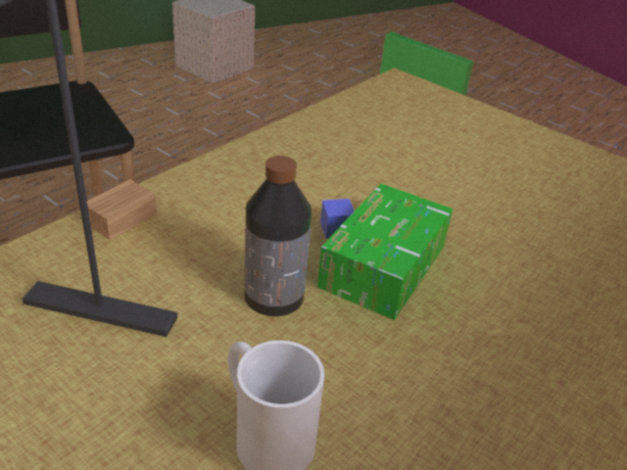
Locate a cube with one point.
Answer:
(334, 214)

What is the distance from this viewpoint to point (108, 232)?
0.794m

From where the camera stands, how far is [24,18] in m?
1.776

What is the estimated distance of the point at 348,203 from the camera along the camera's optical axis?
83.8cm

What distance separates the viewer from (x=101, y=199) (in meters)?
0.812

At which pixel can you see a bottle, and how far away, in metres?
[276, 241], 0.655 metres

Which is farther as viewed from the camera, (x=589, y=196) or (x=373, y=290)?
(x=589, y=196)

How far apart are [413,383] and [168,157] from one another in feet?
6.664

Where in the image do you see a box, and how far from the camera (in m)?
[384,250], 0.725 m

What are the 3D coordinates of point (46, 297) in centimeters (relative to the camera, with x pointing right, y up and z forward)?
(-27.9, -6.5, 69.8)

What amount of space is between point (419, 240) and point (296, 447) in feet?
0.967

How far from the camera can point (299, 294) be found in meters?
0.715

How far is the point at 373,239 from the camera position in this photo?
73.9 cm

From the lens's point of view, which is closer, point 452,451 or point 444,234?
point 452,451

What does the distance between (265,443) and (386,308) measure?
0.784 feet

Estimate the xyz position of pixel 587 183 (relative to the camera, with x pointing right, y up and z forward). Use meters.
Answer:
(0.405, 0.076, 0.989)

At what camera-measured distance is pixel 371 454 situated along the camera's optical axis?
589mm

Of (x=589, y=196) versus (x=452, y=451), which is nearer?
(x=452, y=451)

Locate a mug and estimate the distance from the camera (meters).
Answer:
(274, 424), 0.516 meters

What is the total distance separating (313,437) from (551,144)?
2.372 ft

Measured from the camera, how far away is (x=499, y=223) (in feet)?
2.915
